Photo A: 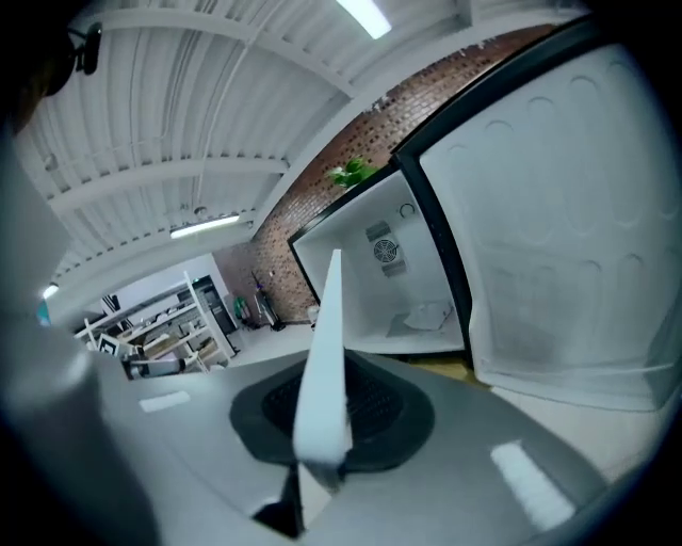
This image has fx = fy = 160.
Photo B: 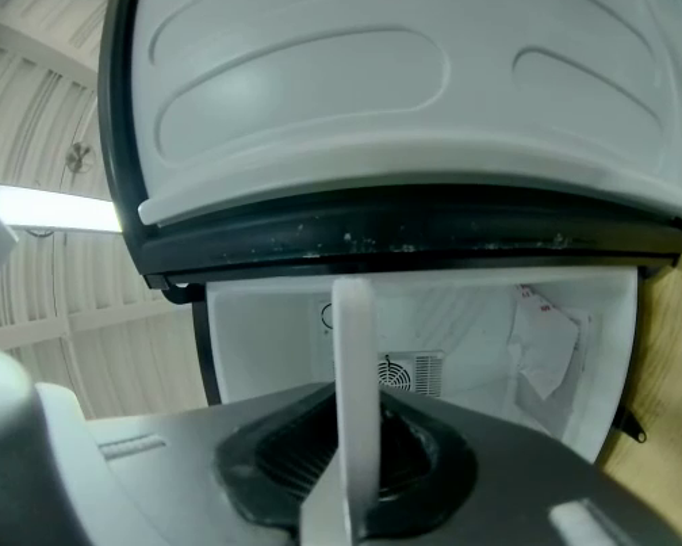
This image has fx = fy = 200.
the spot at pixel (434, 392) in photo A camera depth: 48 mm
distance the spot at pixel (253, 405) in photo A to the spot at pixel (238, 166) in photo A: 2860 mm
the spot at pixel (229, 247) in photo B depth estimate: 80 mm
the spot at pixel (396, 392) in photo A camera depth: 52 mm
